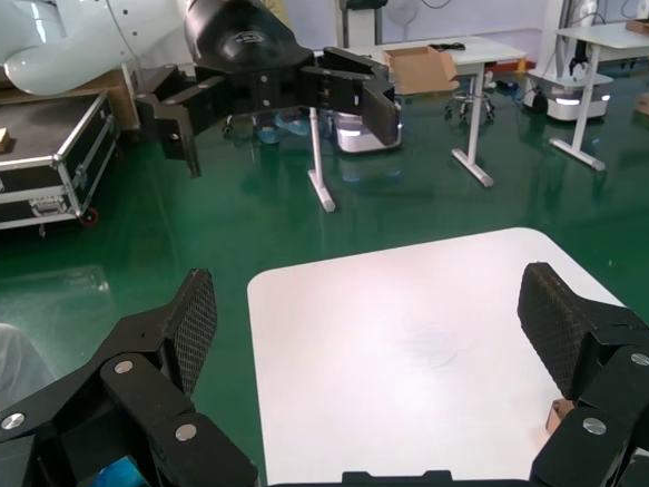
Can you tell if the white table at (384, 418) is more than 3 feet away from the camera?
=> no
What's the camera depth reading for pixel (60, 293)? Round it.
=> 7 feet.
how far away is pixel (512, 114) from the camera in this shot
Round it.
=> Maybe 13 feet.
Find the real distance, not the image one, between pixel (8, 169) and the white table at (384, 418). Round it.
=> It comes to 8 feet.
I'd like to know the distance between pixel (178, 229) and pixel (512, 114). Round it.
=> approx 9 feet
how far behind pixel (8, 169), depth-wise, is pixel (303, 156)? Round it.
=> Just about 3 feet.
